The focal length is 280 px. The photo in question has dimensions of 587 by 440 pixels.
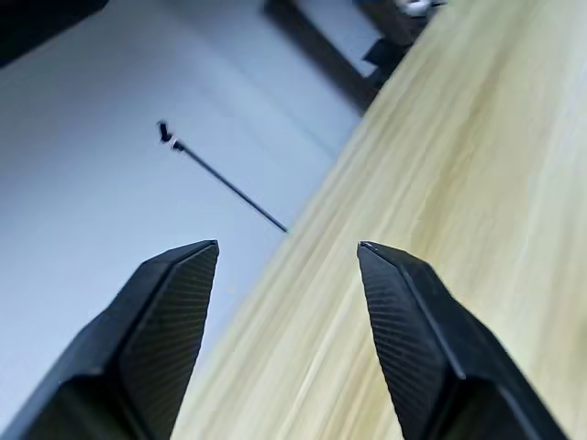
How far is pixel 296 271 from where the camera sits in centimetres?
60.5

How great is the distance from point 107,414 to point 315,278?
475 mm

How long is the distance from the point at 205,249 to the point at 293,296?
467 mm

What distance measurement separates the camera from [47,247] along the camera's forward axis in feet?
3.21

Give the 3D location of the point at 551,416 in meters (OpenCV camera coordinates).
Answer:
(0.041, 0.029, 0.044)

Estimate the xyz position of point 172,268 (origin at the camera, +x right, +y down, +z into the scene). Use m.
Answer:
(-0.030, 0.008, 0.069)

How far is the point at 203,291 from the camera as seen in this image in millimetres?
89

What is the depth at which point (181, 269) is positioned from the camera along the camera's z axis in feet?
0.23

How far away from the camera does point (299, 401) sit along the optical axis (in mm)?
351

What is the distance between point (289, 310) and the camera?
0.52 m

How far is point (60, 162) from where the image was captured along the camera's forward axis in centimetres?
105.7

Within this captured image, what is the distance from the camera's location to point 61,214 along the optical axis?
40.05 inches

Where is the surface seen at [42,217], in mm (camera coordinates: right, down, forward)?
(-910, -64, 995)

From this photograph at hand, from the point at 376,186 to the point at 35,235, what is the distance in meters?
1.17

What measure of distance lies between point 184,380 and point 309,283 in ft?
1.49

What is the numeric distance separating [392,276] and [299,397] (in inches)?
13.70

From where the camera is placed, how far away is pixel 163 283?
2.51 inches
